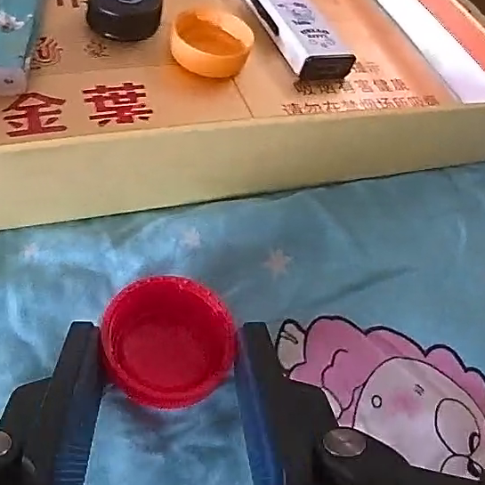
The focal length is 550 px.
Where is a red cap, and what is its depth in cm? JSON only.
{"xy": [170, 335], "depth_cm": 13.0}
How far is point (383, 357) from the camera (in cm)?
13.6
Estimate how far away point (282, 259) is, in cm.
15.1
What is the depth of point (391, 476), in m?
0.070
